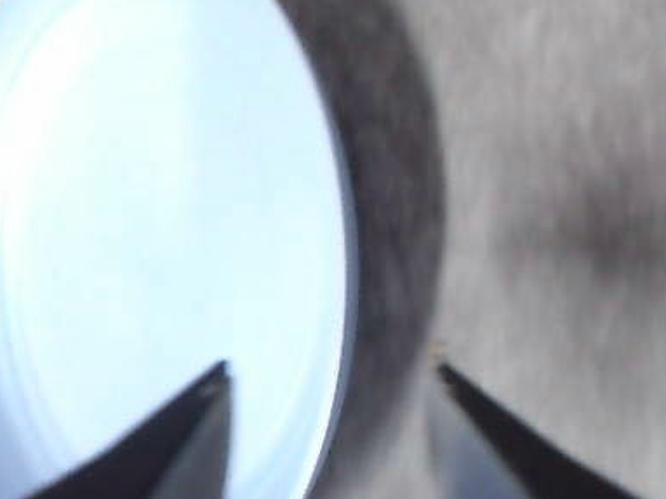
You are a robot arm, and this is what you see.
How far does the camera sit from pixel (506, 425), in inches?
roughly 4.2 inches

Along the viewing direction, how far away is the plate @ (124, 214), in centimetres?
roughly 25.2 centimetres

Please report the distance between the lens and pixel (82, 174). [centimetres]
roughly 26.5 centimetres

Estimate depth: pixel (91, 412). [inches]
roughly 10.3 inches

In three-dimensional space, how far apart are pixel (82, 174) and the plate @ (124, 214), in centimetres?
roughly 2.6 centimetres

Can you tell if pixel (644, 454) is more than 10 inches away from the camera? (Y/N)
N

